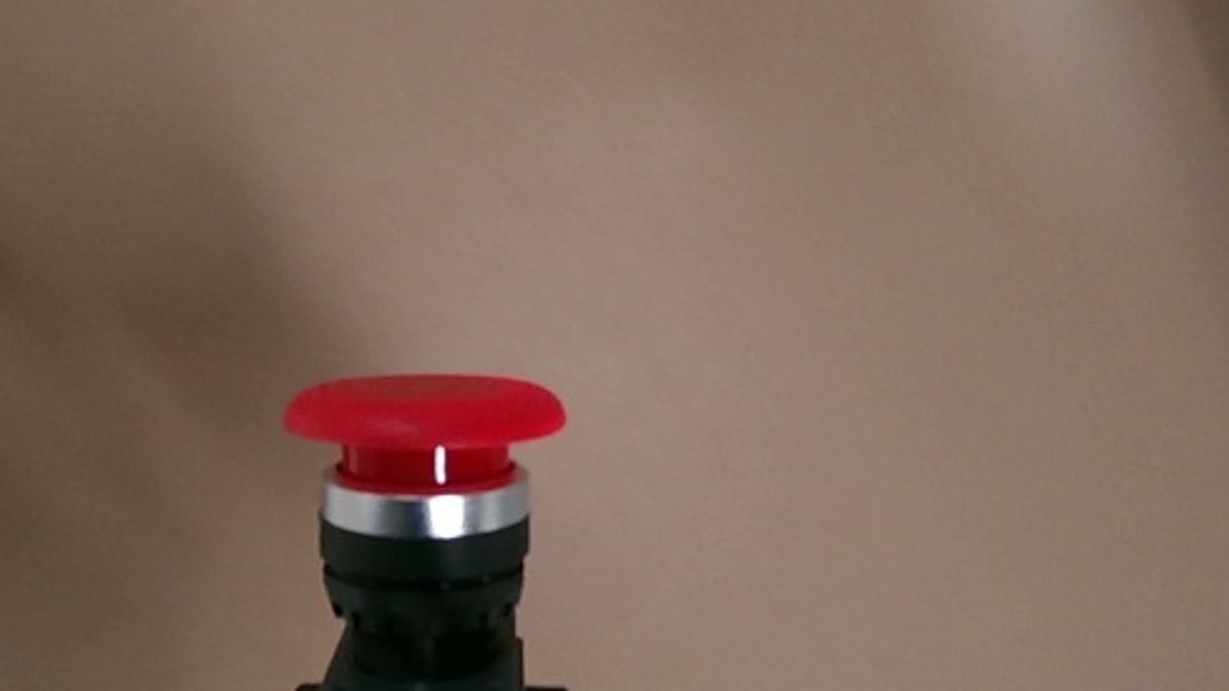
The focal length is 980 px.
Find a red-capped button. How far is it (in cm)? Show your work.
Pixel: (420, 433)
Edge pixels: (300, 434), (544, 434)
Apparent size = 544 - 300 = 244 px
True size ≈ 3.3 cm
Distance = focal length * true size / apparent size = 980 * 3.3 / 244 = 13.3 cm
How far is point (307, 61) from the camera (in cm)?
36.1
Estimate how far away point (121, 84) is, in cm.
35.6
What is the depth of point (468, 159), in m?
0.371
